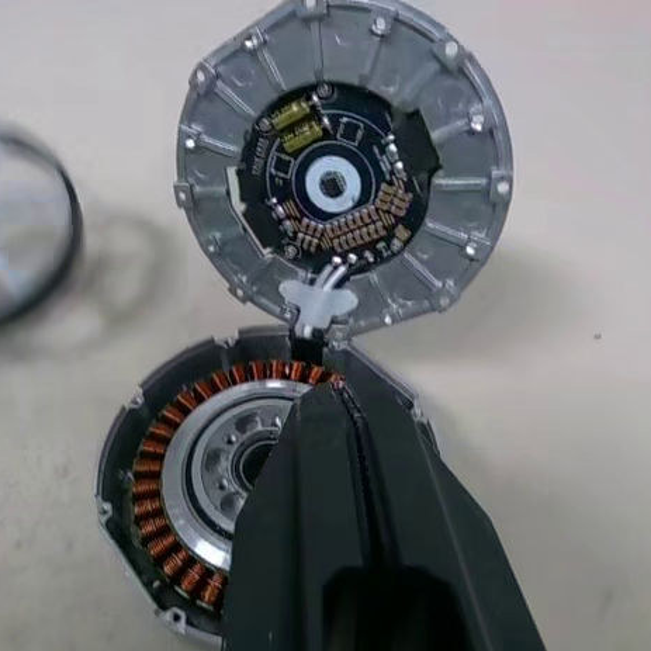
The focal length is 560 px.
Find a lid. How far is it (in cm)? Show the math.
Location: (345, 182)
Opposite edges: (177, 169), (511, 169)
Span in the image = 511 − 177 = 334 px
Physical span ≈ 8.9 cm
Distance from the camera = focal length × physical span ÷ span in the image = 560 × 8.9 ÷ 334 = 14.9 cm
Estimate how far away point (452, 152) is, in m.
0.14
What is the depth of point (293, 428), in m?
0.08
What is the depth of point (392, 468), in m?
0.07
